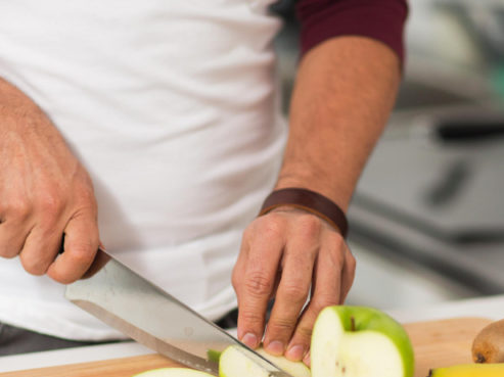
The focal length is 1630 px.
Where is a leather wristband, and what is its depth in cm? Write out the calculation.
Pixel: (308, 205)
Opposite edges: (268, 195), (348, 221)
Span in the image = sqrt((348 - 268)^2 + (221 - 195)^2) = 84 px
Real span ≈ 6.2 cm
Depth = focal length * real span / span in the image = 1630 * 6.2 / 84 = 120.3 cm
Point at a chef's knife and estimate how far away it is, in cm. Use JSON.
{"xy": [152, 316], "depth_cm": 116.4}
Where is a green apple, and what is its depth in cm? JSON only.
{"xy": [359, 365], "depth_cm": 103.5}
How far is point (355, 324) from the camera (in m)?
1.054
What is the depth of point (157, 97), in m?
1.233
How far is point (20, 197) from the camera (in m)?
1.106
